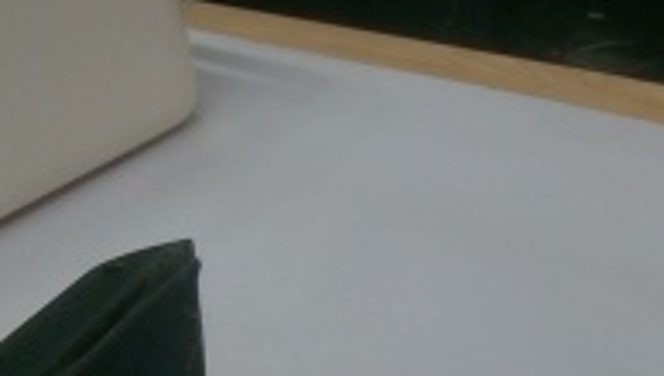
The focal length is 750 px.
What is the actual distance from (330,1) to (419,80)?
3.961ft

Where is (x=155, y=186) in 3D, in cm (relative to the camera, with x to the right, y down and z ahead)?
(-9.1, 0.0, 40.9)

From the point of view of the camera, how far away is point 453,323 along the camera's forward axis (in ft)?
0.954

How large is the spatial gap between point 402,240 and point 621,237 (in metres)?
0.100

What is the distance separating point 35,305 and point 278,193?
0.123 metres

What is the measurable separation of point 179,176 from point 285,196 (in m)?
0.066

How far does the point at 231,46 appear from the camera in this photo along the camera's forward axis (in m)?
0.576

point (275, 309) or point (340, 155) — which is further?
point (340, 155)

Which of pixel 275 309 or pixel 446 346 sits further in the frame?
pixel 275 309

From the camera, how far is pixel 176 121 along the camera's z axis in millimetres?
452

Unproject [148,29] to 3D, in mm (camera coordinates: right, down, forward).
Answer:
(-95, -83, 418)

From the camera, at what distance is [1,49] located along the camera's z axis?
358 mm

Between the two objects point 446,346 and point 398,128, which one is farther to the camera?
point 398,128

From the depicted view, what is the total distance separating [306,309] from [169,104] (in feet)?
0.605

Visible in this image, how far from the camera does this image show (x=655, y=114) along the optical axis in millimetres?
453

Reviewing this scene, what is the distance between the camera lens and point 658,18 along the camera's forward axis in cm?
169.5

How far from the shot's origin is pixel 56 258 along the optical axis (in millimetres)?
363

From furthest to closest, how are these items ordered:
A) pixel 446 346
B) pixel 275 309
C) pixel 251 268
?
pixel 251 268 > pixel 275 309 > pixel 446 346

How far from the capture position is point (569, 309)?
289 millimetres

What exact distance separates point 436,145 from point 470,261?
4.18 inches

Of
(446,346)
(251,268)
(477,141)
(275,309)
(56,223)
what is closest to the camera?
(446,346)

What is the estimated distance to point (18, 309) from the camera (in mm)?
332

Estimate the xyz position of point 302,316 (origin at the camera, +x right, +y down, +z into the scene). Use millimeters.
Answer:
(-11, 53, 306)
